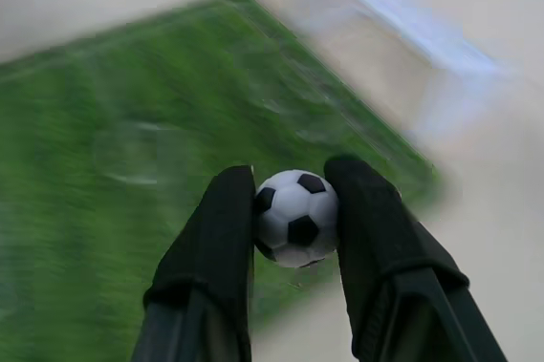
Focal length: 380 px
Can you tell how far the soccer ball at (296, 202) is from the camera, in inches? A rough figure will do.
Somewhere near 3 in.
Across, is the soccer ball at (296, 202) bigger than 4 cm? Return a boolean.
false
